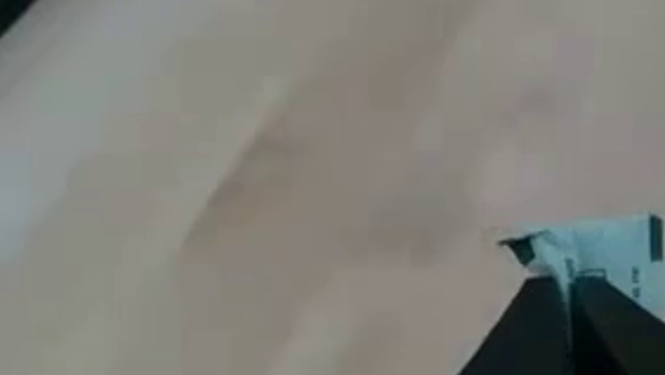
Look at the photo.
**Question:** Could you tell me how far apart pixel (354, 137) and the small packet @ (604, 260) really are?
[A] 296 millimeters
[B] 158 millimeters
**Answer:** [B] 158 millimeters

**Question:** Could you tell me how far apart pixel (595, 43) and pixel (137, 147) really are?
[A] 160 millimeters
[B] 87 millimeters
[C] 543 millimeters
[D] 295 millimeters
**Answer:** [A] 160 millimeters

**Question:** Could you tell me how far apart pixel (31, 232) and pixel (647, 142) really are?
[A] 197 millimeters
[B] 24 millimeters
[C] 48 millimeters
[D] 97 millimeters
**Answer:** [A] 197 millimeters

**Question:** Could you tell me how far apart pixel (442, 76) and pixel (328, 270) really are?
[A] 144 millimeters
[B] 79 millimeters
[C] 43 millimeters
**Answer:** [B] 79 millimeters

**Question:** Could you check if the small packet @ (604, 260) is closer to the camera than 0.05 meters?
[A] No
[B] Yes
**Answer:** [A] No

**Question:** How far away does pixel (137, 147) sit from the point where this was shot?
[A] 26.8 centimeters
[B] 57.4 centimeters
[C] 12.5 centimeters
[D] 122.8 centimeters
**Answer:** [A] 26.8 centimeters

